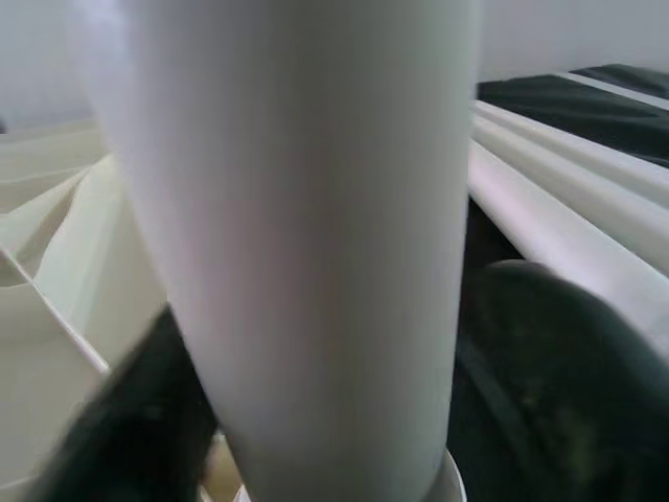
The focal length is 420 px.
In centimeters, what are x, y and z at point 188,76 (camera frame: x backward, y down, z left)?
(-4.4, -1.8, 1.5)

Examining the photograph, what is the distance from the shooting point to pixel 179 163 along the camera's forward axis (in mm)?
49

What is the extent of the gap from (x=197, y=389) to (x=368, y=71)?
0.05m

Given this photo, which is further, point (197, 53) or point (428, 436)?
point (428, 436)

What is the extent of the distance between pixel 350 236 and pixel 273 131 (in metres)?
0.01

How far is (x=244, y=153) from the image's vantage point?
47mm

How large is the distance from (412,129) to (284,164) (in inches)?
0.61

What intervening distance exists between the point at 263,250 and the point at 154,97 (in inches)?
0.83

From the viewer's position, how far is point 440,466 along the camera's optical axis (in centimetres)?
7.7

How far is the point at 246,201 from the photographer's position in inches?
1.94

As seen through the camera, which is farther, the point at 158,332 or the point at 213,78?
the point at 158,332

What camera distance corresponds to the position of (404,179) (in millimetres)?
51

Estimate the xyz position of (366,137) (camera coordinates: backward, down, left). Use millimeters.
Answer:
(-47, -12, -4)

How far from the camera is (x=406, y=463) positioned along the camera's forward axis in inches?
2.57

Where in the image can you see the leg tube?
(313,240)

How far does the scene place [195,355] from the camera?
0.198 ft

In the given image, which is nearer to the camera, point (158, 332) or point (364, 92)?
point (364, 92)

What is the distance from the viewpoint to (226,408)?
62mm
